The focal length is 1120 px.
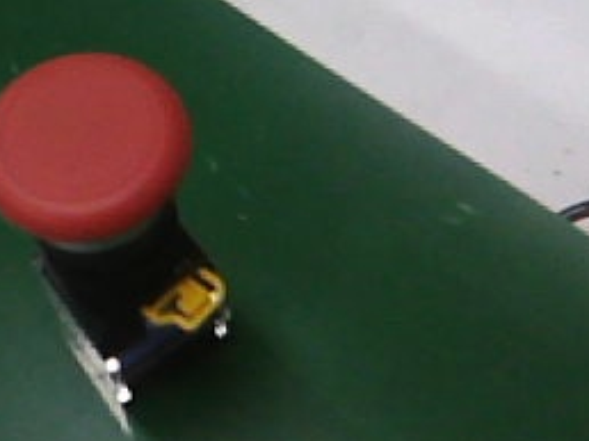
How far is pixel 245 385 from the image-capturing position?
24.4 cm

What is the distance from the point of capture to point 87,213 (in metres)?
0.182

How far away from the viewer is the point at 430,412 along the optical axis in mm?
241

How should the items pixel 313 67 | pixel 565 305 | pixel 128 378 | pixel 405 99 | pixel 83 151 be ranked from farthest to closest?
pixel 405 99
pixel 313 67
pixel 565 305
pixel 128 378
pixel 83 151

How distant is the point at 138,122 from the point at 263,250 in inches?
3.07

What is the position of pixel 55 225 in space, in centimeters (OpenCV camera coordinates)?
(-3.9, 0.1, 18.2)

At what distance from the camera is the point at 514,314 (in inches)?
9.91

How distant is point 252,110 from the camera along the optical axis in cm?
28.0

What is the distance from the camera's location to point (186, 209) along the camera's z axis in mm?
266

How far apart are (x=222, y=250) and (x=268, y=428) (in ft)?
0.146

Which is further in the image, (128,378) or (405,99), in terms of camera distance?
(405,99)

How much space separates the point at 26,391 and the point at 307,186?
0.081m

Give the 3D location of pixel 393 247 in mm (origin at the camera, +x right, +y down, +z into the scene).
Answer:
(22, 6, 260)

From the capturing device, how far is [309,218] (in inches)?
10.41

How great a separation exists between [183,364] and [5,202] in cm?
7.5

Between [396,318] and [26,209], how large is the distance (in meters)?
0.099

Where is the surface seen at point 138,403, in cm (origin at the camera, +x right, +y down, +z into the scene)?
(-3.4, 4.0, 24.1)

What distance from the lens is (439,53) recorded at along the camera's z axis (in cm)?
37.6

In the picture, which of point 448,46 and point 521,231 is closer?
point 521,231

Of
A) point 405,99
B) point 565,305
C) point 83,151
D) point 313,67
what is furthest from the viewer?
point 405,99

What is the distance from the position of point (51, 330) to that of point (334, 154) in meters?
0.079

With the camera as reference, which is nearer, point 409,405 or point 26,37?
point 409,405

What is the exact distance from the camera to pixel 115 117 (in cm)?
18.9
